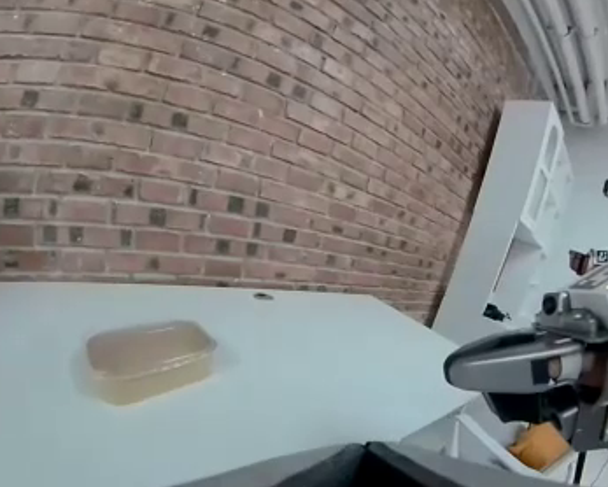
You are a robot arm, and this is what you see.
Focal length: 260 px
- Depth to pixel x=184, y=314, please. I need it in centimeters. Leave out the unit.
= 54.7
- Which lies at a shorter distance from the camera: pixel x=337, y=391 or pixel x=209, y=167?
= pixel x=337, y=391
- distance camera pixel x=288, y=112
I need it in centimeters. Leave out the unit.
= 76.4
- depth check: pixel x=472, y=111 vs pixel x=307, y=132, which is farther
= pixel x=472, y=111
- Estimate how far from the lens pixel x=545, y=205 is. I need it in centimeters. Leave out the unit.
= 116.2
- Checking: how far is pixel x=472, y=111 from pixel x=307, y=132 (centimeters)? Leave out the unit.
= 89.6
